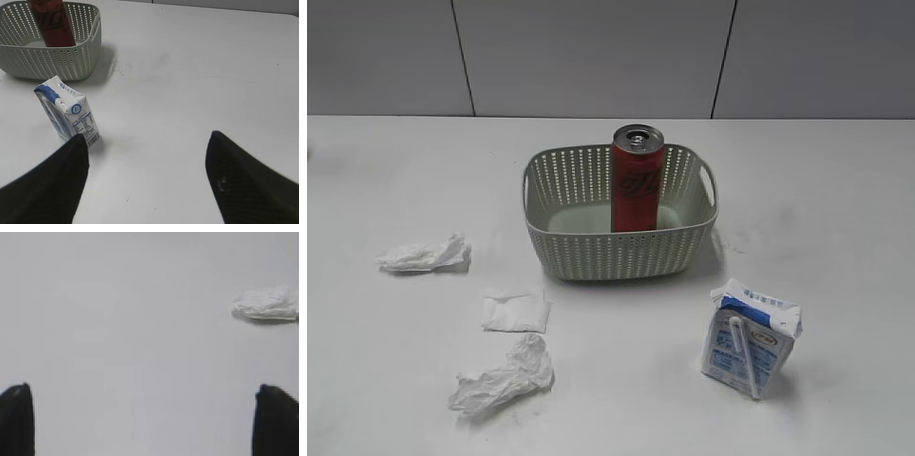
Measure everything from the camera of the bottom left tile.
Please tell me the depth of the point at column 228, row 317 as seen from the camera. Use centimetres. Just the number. 45.9
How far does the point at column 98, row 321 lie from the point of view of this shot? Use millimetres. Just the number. 455
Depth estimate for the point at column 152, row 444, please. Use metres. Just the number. 0.374
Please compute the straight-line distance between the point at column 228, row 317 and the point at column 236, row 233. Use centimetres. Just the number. 14.1
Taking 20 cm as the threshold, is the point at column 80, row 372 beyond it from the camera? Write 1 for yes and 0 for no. 1
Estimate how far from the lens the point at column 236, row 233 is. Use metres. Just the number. 0.543
